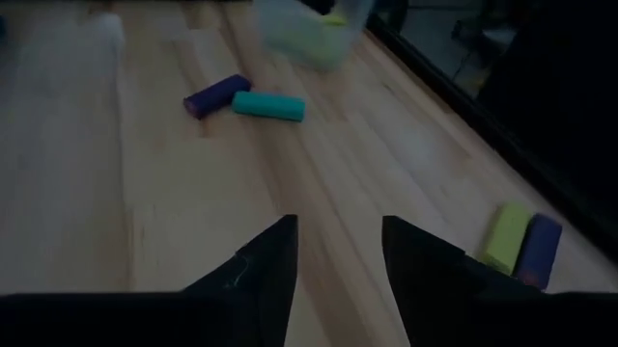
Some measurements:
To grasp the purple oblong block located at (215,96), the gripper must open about 2.7 centimetres.
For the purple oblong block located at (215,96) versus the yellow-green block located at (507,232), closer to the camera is the yellow-green block.
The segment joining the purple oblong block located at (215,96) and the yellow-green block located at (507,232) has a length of 30.7 centimetres.
